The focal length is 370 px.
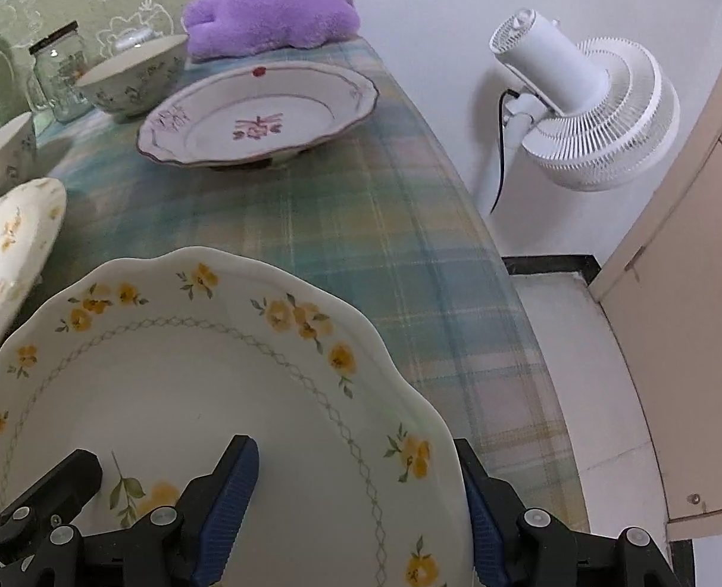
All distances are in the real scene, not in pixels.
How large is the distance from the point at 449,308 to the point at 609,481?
3.251 feet

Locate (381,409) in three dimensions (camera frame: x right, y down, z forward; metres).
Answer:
(0.006, 0.034, 0.104)

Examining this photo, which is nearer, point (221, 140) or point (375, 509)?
point (375, 509)

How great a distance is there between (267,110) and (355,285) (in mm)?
194

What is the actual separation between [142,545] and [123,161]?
0.999 ft

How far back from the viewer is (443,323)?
0.539 feet

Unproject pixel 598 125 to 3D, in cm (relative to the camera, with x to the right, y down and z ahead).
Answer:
(30.9, -23.4, 37.3)

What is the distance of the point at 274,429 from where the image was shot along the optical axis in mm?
116

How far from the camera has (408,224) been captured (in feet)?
0.66

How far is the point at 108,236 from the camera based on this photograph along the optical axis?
199 millimetres

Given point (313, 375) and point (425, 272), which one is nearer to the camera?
point (313, 375)

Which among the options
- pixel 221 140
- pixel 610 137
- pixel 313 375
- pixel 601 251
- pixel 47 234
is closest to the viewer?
pixel 313 375

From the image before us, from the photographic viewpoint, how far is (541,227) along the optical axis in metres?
0.94

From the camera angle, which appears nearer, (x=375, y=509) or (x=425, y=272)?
(x=375, y=509)

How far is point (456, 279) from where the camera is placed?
17.9 cm

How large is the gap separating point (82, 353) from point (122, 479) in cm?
5.8

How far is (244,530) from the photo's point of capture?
99mm

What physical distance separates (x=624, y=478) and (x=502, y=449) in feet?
3.34

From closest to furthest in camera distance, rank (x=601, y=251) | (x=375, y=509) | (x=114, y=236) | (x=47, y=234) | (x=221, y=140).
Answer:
(x=375, y=509) → (x=47, y=234) → (x=114, y=236) → (x=221, y=140) → (x=601, y=251)

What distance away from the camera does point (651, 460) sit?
2.493 feet

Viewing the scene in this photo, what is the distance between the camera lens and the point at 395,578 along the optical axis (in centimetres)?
8.1

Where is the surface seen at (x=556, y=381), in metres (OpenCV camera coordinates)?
(0.559, 0.229, 0.914)

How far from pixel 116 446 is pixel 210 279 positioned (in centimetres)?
7.8
